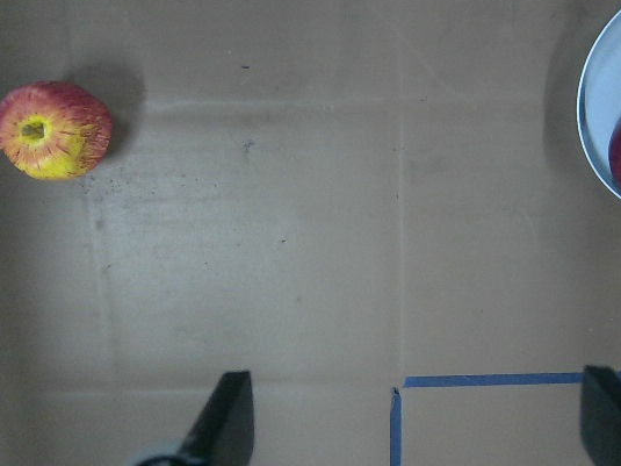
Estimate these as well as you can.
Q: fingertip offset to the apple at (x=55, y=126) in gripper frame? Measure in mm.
Left 230mm, then up 79mm, then forward 211mm
